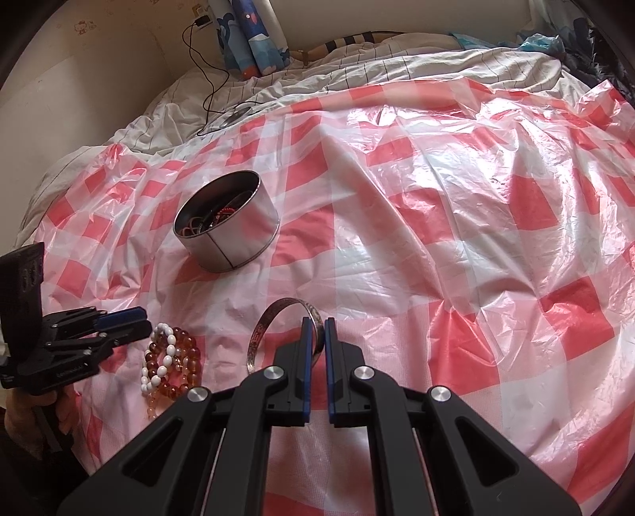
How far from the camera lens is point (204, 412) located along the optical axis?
0.188ft

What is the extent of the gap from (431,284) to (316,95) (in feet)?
1.836

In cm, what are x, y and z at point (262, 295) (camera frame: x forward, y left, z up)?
(18.1, 4.3, -2.2)

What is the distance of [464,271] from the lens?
0.141 m

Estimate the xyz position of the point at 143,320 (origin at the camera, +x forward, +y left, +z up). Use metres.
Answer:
(0.171, 0.154, -0.047)

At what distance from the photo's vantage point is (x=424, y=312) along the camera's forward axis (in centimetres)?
12.5

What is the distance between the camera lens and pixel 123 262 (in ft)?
0.966

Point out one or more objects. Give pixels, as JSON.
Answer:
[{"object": "metal bangle", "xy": [278, 322]}, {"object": "bed", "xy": [397, 79]}, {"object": "black cable", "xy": [210, 87]}]

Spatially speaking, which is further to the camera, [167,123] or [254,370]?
[167,123]

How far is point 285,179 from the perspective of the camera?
27.9cm

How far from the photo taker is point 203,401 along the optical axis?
2.41 inches

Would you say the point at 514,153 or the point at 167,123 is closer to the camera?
the point at 514,153

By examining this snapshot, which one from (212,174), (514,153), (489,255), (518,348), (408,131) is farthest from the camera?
(212,174)

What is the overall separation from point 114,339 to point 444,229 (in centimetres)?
27.4

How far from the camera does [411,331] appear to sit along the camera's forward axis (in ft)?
0.402

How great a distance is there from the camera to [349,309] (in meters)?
0.147

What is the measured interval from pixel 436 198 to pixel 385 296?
0.097 metres

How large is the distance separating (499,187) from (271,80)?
2.617 feet
